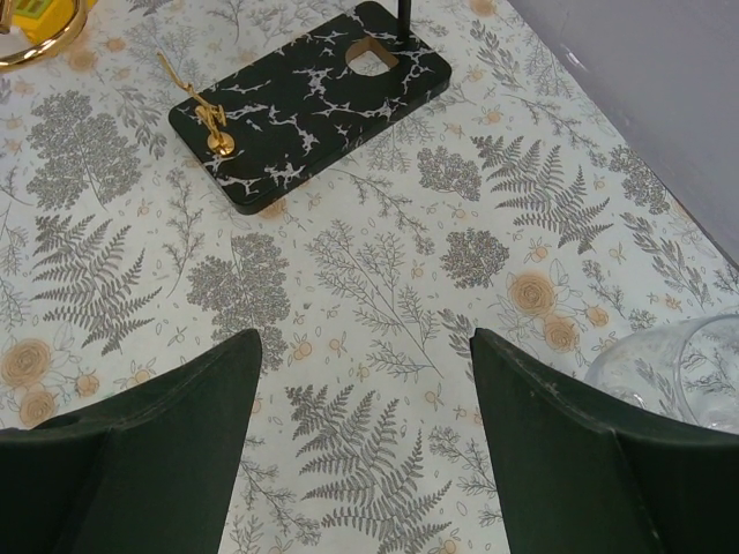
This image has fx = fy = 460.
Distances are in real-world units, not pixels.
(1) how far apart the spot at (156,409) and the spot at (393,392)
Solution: approx. 29.3 cm
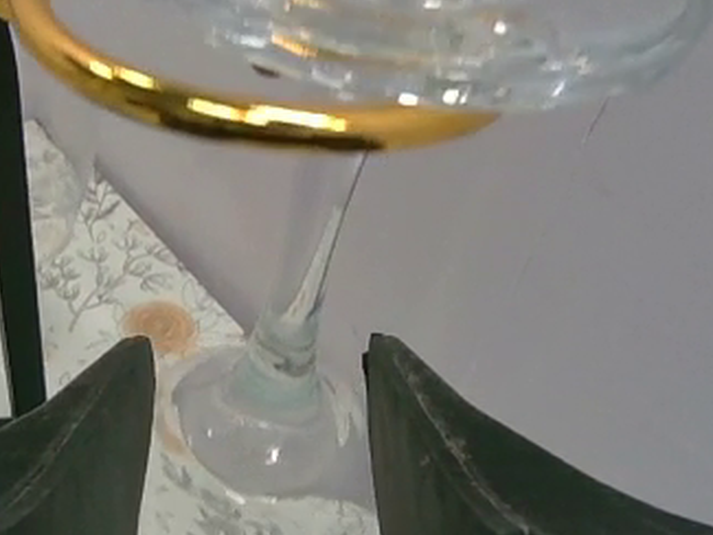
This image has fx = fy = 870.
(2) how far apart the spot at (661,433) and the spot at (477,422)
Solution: approx. 23.4 cm
